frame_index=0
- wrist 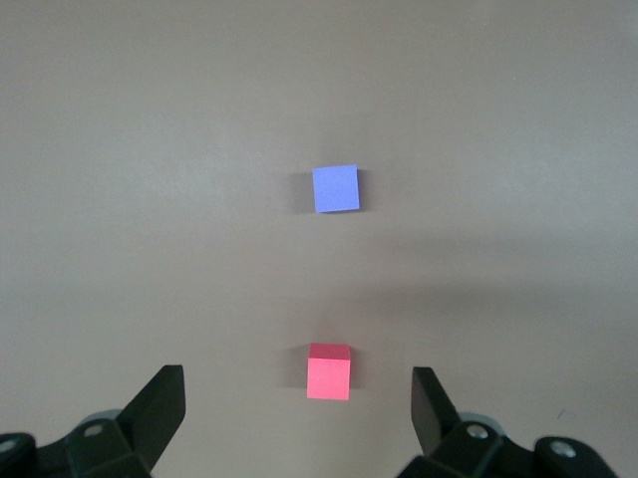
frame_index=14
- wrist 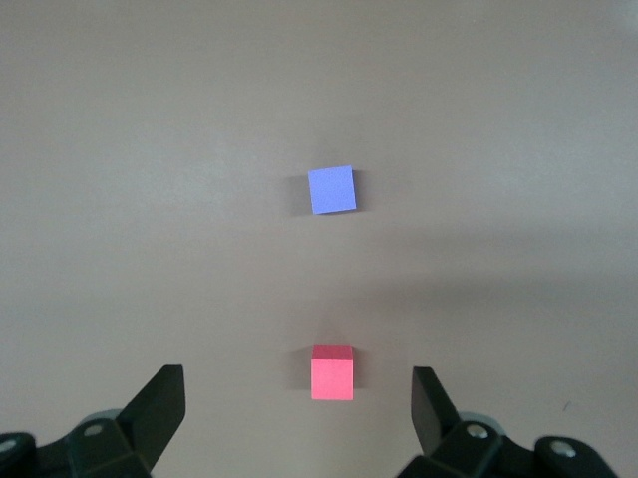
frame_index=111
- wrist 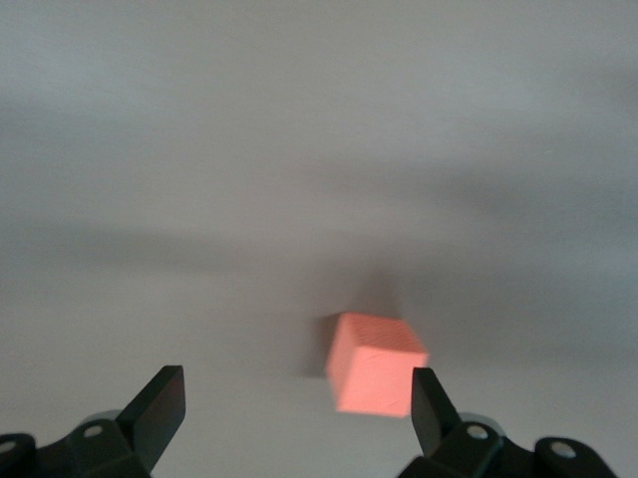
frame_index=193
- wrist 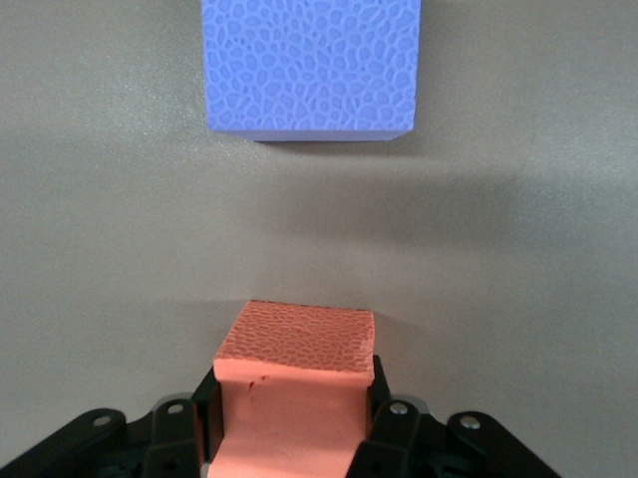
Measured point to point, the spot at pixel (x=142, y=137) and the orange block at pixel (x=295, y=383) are 5 inches apart.
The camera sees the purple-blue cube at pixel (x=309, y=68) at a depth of 4 inches.
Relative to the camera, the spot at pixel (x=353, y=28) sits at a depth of 4 inches.
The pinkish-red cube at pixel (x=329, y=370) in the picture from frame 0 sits 22 inches from the camera.
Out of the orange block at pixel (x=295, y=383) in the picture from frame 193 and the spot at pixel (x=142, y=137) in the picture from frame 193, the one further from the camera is the spot at pixel (x=142, y=137) in the picture from frame 193.
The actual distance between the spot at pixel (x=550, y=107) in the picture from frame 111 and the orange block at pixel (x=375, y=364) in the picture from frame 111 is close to 10 inches.
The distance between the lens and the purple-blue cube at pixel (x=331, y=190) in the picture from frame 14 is 21 inches.
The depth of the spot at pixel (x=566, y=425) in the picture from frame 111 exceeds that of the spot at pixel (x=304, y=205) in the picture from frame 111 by 4 inches.
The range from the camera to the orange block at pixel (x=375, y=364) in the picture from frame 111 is 12 inches.
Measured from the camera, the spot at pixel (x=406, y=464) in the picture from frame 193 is 3 inches away.
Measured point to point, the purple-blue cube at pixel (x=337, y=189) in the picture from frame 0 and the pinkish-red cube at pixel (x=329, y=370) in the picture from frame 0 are 10 inches apart.
